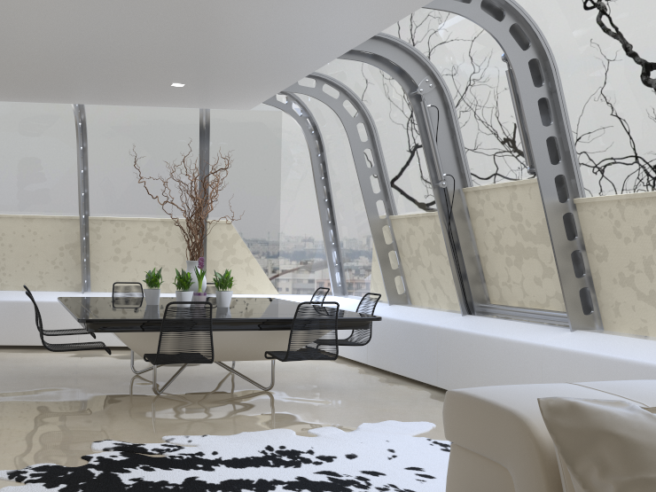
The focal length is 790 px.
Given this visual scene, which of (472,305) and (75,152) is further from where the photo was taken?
(75,152)

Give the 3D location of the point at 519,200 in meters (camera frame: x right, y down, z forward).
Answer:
(1.60, -0.38, 6.68)

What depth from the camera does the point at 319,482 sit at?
429 cm

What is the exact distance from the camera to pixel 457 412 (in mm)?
2412

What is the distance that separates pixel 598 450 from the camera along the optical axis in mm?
1839

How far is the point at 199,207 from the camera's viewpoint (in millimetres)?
7512

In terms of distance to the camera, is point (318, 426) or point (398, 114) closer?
point (318, 426)

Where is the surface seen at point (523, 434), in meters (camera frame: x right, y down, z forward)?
(0.52, 0.50, 2.11)

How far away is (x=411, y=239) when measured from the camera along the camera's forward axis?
28.2 feet

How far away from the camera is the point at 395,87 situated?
26.3ft

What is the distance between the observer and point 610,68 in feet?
18.1

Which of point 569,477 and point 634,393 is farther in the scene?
point 634,393

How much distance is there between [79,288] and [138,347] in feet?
14.3

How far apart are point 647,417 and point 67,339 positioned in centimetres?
901

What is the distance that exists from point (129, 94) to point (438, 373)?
4.20 m

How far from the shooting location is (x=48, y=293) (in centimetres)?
1004

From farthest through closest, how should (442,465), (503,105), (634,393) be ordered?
(503,105)
(442,465)
(634,393)

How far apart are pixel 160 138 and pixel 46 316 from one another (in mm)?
2695

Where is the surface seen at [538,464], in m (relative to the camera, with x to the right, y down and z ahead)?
(0.54, 0.57, 2.05)

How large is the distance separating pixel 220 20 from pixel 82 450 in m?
3.06

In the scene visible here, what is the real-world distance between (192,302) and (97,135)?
509 cm

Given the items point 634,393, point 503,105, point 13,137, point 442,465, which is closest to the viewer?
point 634,393

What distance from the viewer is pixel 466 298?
7.56 meters
